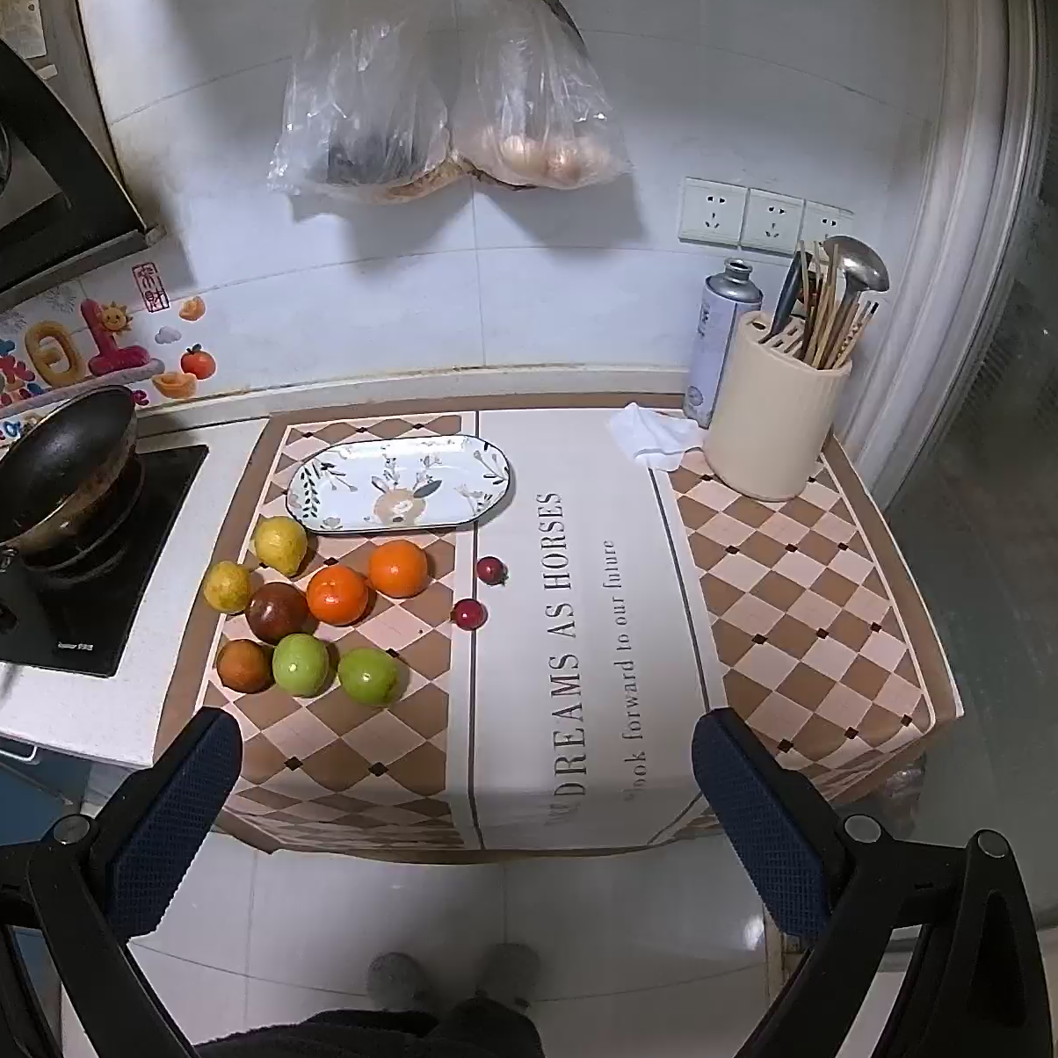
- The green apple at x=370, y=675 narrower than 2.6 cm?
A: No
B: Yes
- A: No
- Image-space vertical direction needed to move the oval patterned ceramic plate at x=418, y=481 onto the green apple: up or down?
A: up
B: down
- B: down
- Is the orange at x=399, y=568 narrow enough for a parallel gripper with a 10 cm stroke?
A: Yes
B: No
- A: Yes
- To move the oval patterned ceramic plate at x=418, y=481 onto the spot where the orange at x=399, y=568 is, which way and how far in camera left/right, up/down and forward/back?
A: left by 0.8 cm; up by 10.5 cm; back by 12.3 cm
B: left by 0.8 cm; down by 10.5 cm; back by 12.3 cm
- B: left by 0.8 cm; down by 10.5 cm; back by 12.3 cm
